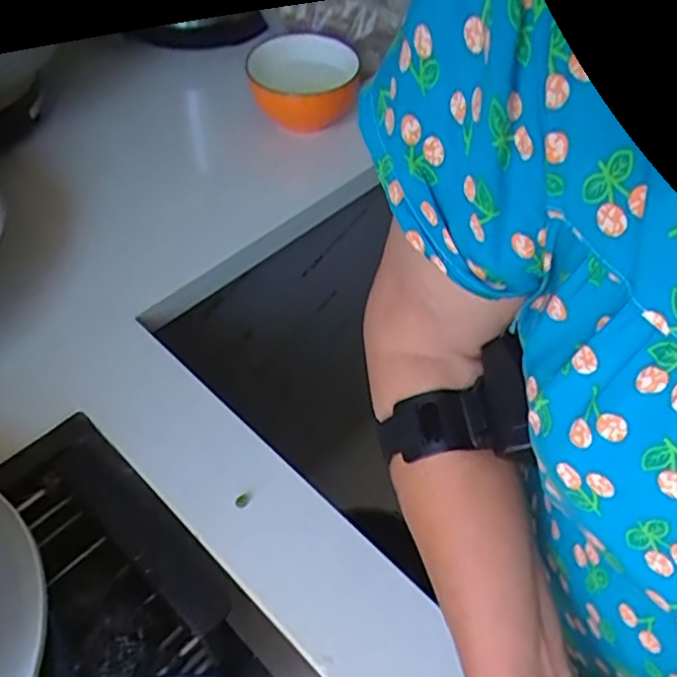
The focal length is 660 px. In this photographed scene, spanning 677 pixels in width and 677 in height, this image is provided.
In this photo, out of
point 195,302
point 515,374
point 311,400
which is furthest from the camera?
point 311,400

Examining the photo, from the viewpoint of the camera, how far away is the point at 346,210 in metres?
0.83

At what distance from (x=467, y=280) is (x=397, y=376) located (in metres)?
0.10

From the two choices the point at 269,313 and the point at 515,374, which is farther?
the point at 269,313

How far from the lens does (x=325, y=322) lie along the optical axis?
38.91 inches

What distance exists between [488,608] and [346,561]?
187 millimetres

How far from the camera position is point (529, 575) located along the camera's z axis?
1.168 feet

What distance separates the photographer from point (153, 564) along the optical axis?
483 mm

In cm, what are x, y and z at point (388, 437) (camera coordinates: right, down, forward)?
(2.9, 5.9, 39.2)

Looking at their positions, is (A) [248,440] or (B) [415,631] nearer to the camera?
(B) [415,631]

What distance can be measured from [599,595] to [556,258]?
202mm

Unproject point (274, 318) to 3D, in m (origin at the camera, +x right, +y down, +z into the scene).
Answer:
(-0.084, -0.027, 0.880)

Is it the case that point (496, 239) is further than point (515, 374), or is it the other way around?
point (515, 374)

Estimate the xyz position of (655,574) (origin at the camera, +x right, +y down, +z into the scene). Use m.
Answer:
(0.129, 0.096, 0.270)

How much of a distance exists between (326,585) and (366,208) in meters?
0.51

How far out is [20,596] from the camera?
0.44m

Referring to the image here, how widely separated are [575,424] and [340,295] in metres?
0.72

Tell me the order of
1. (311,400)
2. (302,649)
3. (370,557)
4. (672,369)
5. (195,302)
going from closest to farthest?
1. (672,369)
2. (302,649)
3. (370,557)
4. (195,302)
5. (311,400)

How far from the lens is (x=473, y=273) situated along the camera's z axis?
30.4cm

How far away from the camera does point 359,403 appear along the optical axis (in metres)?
1.20

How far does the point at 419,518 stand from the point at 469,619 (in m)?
0.06

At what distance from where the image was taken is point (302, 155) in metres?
0.94

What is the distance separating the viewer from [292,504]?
1.741ft
